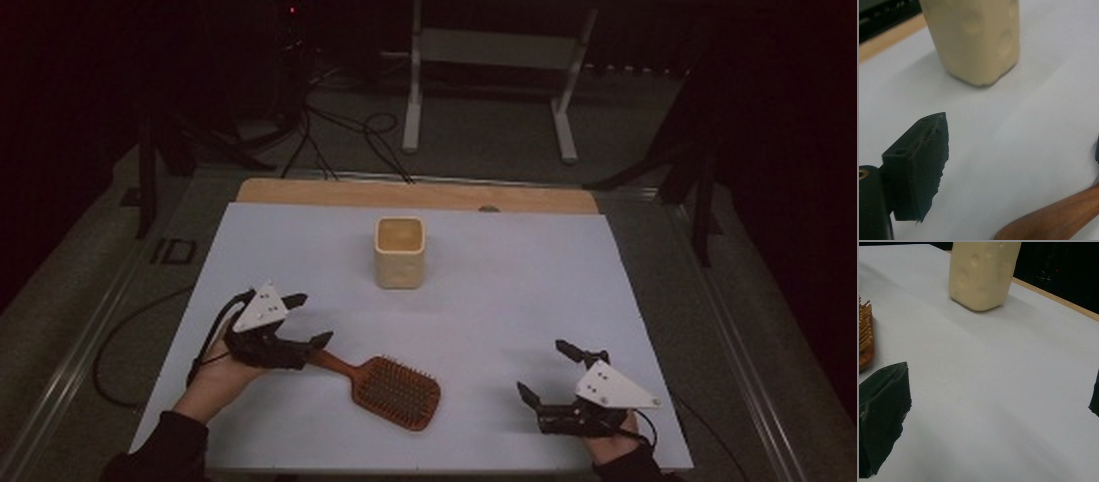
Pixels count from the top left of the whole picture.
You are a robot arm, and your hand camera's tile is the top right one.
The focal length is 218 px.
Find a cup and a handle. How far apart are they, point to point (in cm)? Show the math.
Cup: pixel (973, 40), depth ≈ 21.1 cm
Handle: pixel (1061, 214), depth ≈ 15.0 cm
Difference in the image plane ≈ 15.9 cm
Depth difference = 21.1 − 15.0 = 6.1 cm
Total distance = √(difference in the image plane² + depth difference²) = √(15.9² + 6.1²) = 17.0 cm
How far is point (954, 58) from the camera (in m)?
0.246
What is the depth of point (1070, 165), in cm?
19.2
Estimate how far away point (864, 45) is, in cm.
40.6
